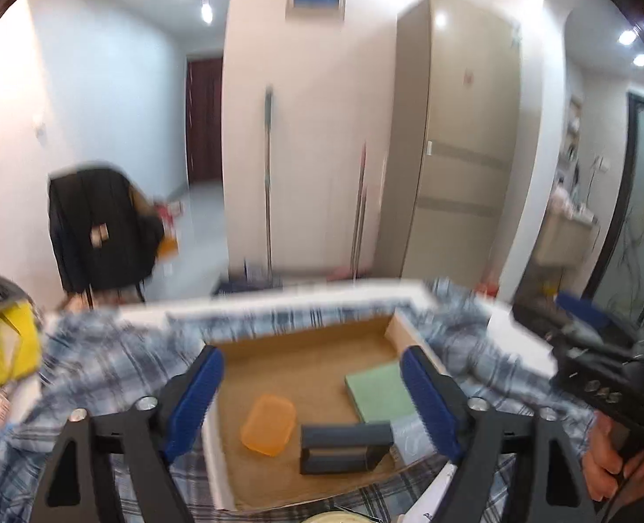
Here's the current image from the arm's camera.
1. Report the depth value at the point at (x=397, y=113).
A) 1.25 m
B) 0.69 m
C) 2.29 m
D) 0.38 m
A) 1.25 m
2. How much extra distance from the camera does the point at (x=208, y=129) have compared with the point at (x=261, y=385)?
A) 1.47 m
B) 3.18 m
B) 3.18 m
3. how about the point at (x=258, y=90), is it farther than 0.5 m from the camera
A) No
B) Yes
B) Yes
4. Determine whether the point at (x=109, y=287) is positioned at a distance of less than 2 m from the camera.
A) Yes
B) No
A) Yes
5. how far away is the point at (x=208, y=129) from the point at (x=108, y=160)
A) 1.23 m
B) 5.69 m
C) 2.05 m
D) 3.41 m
C) 2.05 m
